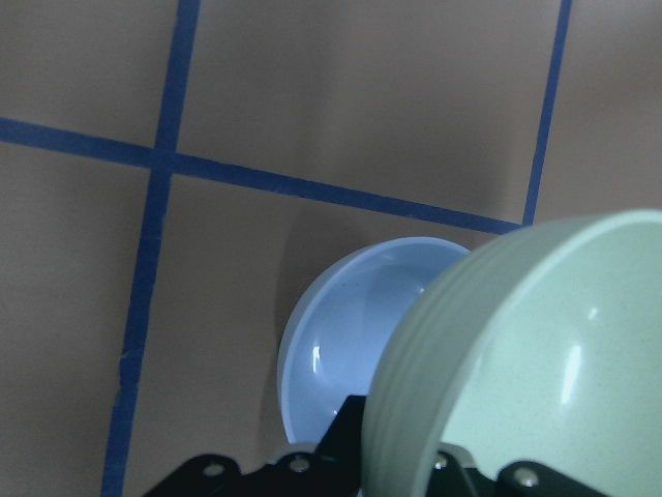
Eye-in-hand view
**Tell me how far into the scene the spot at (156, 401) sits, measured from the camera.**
The spot at (156, 401) sits about 24.0 centimeters away.

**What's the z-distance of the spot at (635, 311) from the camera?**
Looks like 17.7 centimeters.

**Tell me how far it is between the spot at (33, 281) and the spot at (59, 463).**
My estimate is 8.7 centimeters.

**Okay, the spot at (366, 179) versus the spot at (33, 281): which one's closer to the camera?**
Should be the spot at (33, 281).

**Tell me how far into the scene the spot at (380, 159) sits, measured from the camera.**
That's 27.9 centimeters.

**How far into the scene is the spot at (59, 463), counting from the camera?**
Its depth is about 22.4 centimeters.

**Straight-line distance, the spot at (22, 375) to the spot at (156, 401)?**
Roughly 6.0 centimeters.

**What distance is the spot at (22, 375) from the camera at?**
It's about 21.4 centimeters away.

